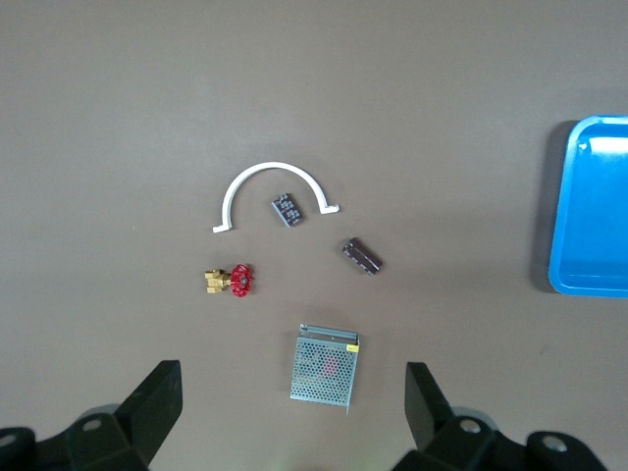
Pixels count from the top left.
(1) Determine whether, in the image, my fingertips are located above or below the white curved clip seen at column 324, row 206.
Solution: below
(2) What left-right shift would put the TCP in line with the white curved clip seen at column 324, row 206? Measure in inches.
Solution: 0.8 right
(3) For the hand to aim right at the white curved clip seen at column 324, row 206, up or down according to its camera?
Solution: up
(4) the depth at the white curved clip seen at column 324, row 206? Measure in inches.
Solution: 22.9
